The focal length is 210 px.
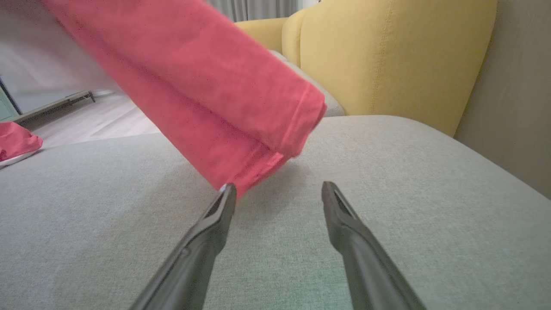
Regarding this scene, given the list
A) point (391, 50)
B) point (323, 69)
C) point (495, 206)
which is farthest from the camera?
point (323, 69)

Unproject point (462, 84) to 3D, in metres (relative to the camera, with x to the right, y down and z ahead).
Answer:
(0.495, -0.232, 0.542)

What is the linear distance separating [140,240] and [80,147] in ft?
1.130

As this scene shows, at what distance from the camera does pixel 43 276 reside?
0.177 meters

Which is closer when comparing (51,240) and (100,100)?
(51,240)

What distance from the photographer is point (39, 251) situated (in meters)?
0.196

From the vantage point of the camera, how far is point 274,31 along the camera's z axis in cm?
244.2

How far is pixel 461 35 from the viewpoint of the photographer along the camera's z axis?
47.8 cm

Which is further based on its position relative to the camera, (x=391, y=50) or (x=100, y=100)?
(x=100, y=100)

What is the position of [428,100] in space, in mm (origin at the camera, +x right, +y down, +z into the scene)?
(410, -194, 559)

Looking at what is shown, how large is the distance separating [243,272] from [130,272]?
9.8 cm

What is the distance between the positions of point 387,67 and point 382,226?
479 mm

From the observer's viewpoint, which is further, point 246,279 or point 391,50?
point 391,50

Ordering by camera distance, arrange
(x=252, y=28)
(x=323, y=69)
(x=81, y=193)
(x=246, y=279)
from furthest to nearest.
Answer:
(x=252, y=28) → (x=323, y=69) → (x=81, y=193) → (x=246, y=279)

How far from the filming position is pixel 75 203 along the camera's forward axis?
0.816ft

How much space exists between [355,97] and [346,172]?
0.443 meters

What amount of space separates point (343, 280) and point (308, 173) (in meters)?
0.136

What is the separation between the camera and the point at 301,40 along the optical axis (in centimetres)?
140.4

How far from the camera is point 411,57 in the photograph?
0.501 metres

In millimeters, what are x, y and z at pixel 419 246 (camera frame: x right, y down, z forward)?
(126, 65, 183)

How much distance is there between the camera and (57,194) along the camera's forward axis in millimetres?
267

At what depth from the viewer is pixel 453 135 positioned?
2.045ft

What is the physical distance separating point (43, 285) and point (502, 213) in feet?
1.447
